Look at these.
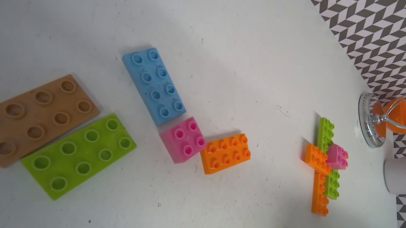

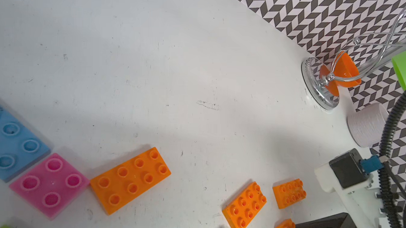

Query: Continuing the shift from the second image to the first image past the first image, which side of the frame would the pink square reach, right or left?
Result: right
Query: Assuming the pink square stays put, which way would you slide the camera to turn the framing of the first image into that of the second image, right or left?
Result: right
